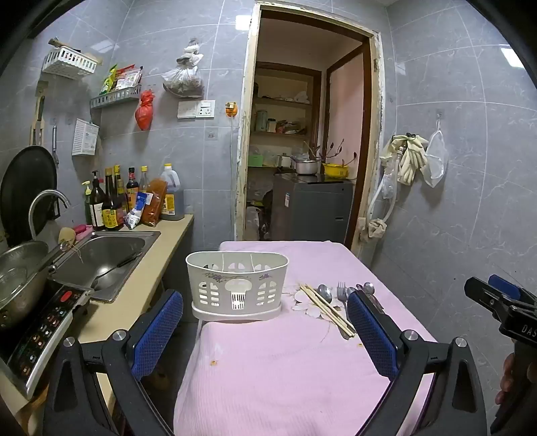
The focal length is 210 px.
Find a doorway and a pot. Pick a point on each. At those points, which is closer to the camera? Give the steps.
Doorway: at (347, 71), depth ≈ 130.9 cm
Pot: at (304, 167), depth ≈ 163.4 cm
Compare the depths: 130.9 < 163.4
Answer: doorway
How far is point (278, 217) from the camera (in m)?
1.726
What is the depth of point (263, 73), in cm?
178.5
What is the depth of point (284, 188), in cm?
155.8
